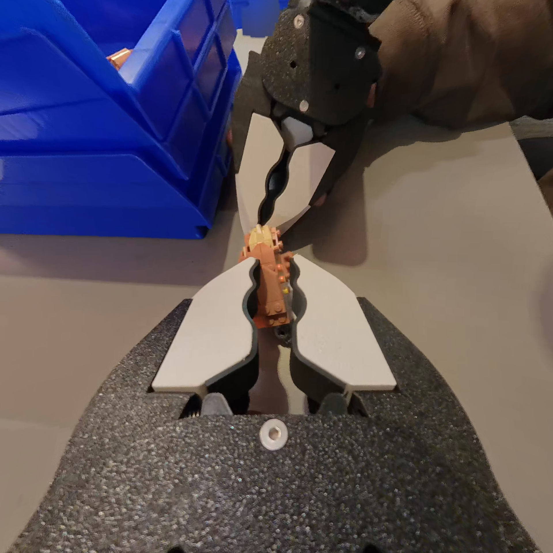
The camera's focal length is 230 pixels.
If I'm looking through this camera, how far away is the grey table seen at 434,269? Tell me briefly. 190 millimetres.
Range to the orange-brown brick model seen at 269,287? Answer in a sentence. I'd estimate 143 millimetres.
distance the orange-brown brick model seen at 269,287 and the brown sleeve seen at 464,60
Tell me briefly. approx 280 millimetres
Can you tell if pixel 476,74 is more than 500 millimetres away from the camera? No
What is the depth value of the brown sleeve seen at 464,60? Tell me briefly. 213 millimetres from the camera.
Depth estimate for the blue plastic bin seen at 104,149, please. Answer in a sentence. I'd estimate 130 millimetres.
So how far away from us is pixel 212,190 in this picture? Answer in a sentence. I'd say 196 millimetres.
whether pixel 71,300 is farther from the viewer than pixel 297,304 Yes
